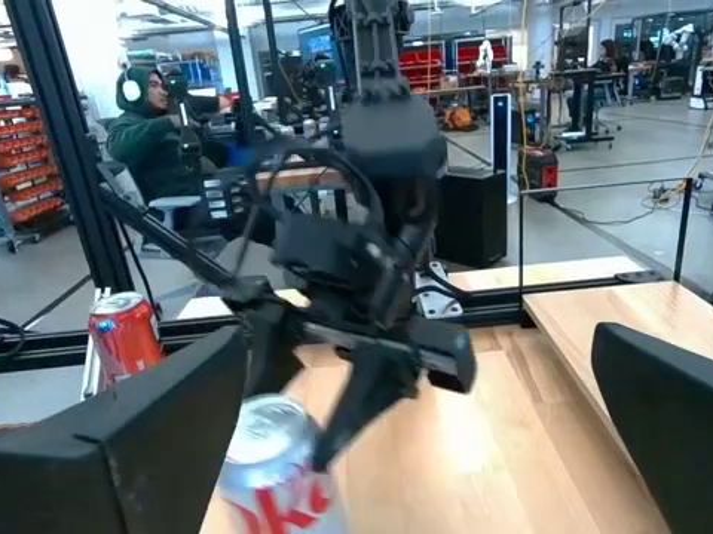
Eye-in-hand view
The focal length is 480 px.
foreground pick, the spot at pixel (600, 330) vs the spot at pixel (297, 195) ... spot at pixel (600, 330)
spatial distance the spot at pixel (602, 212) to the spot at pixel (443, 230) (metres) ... 1.5
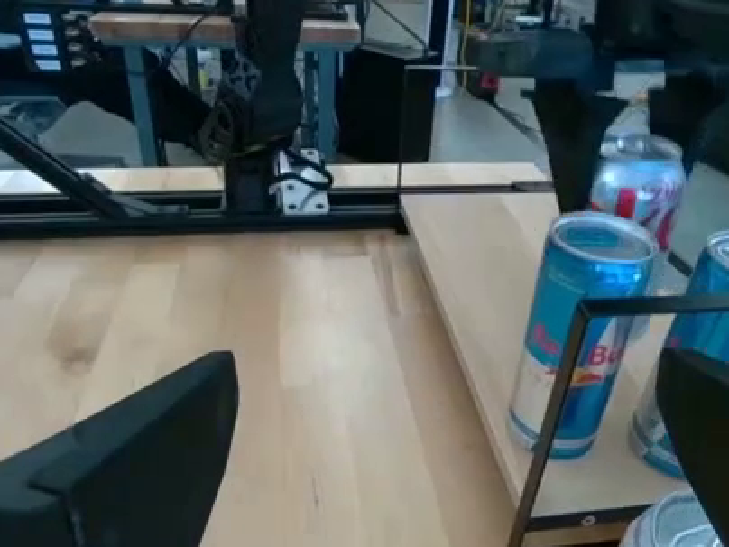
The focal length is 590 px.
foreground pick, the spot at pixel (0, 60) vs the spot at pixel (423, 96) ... spot at pixel (0, 60)
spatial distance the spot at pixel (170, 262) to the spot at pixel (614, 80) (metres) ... 0.4
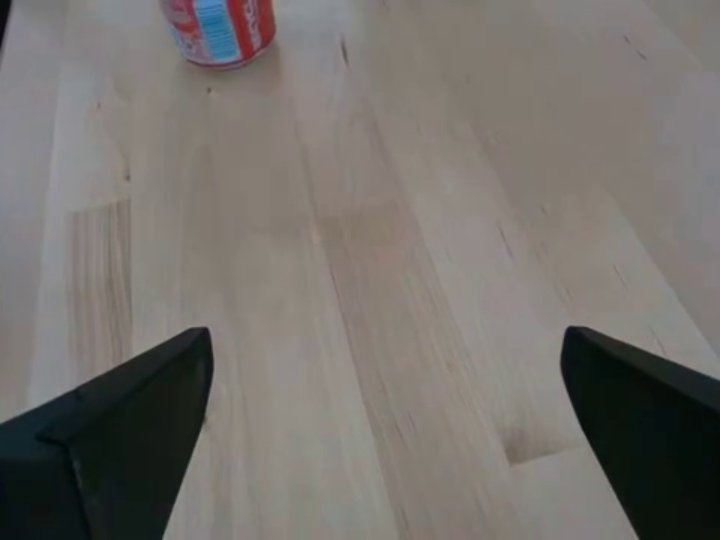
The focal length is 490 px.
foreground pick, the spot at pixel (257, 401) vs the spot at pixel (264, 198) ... spot at pixel (257, 401)
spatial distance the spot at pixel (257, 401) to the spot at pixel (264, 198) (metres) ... 0.1
